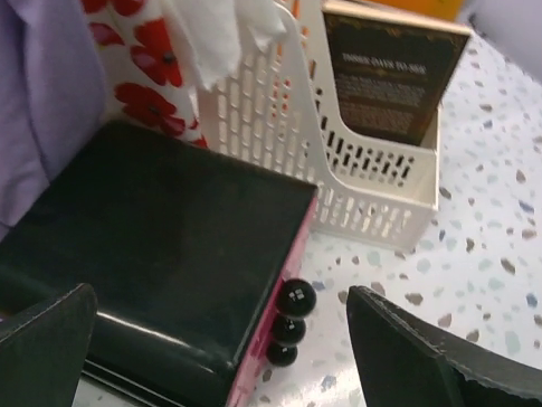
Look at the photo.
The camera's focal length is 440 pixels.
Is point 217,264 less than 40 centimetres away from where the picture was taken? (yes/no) Yes
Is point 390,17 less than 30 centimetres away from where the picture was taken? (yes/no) No
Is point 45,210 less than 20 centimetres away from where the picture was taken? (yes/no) No
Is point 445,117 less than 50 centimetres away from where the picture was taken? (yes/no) No
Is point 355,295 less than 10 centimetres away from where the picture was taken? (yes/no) No
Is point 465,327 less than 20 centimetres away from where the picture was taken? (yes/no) No
